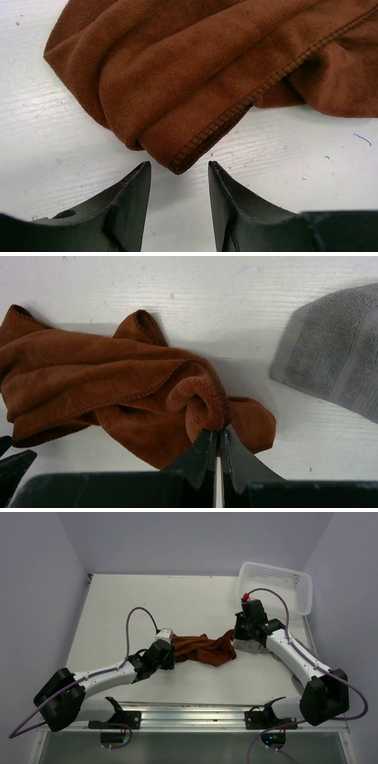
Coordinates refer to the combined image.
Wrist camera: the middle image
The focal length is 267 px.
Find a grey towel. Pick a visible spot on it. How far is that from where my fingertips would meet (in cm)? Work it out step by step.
Where the fingertips would meet: pixel (219, 426), depth ≈ 14.9 cm
Grey towel: pixel (367, 360), depth ≈ 20.7 cm
Forward = object depth − fingertip depth = 20.7 − 14.9 = 5.8 cm
Right of the fingertips ≈ 11.7 cm
Down from the fingertips ≈ -4.5 cm
Total distance = √(forward² + right² + down²) = √(5.8² + 11.7² + (-4.5)²) = 13.8 cm
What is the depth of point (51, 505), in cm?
3.1
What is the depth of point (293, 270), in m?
0.232
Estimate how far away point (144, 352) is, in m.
0.263
